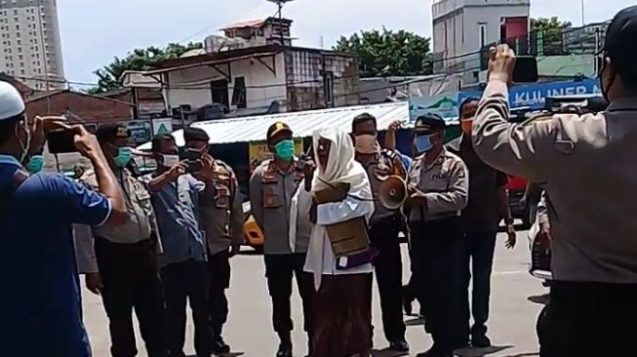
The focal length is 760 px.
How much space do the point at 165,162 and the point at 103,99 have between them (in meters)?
31.4

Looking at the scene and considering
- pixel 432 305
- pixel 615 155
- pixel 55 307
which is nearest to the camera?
pixel 615 155

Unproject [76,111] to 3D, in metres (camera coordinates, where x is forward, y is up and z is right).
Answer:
(35.31, 3.09, -11.19)

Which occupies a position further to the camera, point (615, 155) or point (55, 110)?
point (55, 110)

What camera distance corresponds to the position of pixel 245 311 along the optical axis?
819 centimetres

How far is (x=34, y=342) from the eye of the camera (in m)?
2.55

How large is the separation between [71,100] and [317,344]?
32540 mm

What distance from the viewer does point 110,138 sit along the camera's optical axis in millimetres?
5133

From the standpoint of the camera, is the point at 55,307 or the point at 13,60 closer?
the point at 55,307

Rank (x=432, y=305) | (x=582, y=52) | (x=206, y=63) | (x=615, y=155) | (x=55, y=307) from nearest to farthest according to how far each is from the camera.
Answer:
(x=615, y=155) < (x=55, y=307) < (x=432, y=305) < (x=582, y=52) < (x=206, y=63)

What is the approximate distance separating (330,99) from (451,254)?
2972 centimetres

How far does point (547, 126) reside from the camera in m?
2.25

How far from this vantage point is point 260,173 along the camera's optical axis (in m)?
6.10

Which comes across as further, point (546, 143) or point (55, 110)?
point (55, 110)

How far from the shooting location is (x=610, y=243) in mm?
2203

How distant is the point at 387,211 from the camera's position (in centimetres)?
591

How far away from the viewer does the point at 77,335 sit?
2.66 meters

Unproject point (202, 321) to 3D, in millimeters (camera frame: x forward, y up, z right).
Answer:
(5852, -1095, -890)

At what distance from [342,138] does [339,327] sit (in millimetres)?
1278

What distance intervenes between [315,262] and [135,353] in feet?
4.54

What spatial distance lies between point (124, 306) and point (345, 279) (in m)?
1.50

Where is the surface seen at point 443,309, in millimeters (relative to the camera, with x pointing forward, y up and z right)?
(5484, -942, 897)

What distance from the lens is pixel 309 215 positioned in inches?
213
